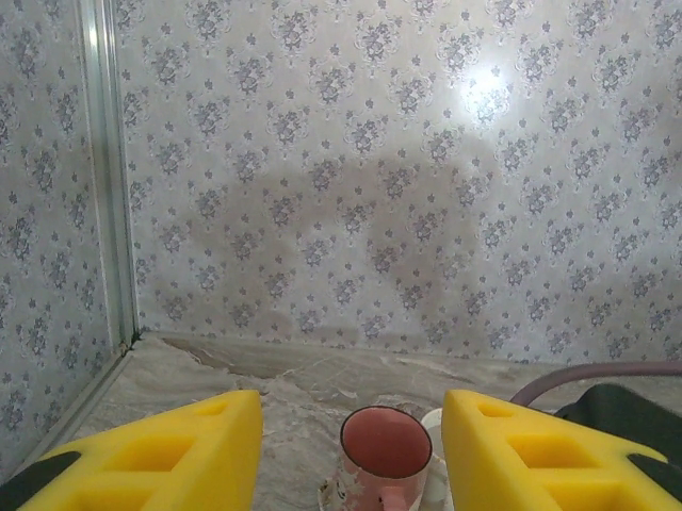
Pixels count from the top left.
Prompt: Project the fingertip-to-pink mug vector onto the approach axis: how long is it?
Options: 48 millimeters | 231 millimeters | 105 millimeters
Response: 231 millimeters

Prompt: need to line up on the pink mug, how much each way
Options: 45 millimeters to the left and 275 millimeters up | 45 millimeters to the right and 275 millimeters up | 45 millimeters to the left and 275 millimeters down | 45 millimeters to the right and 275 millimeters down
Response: 45 millimeters to the right and 275 millimeters down

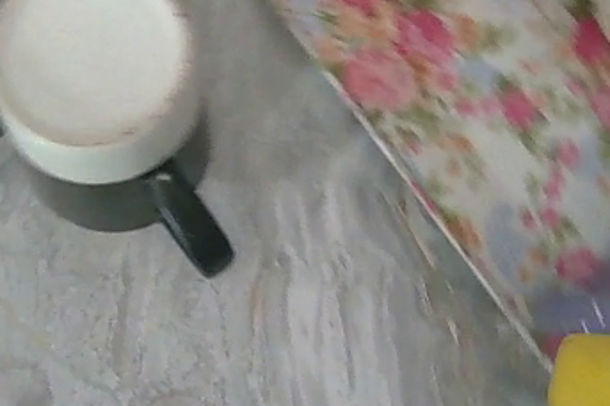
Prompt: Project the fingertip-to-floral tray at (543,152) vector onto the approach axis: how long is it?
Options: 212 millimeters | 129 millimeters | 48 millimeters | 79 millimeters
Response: 212 millimeters

